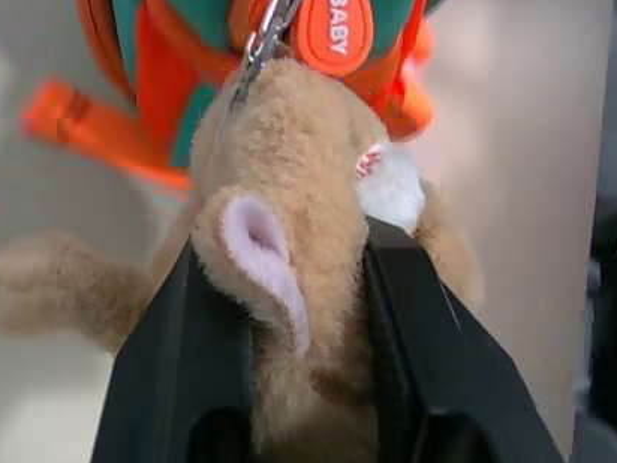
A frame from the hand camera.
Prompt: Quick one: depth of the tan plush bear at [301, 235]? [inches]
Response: 3.0 inches

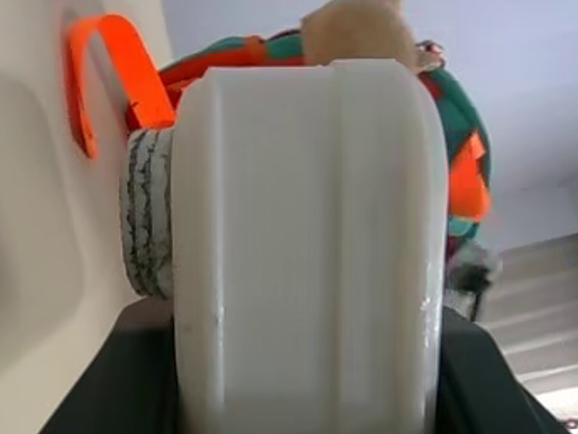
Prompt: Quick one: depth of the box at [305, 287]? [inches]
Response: 2.5 inches

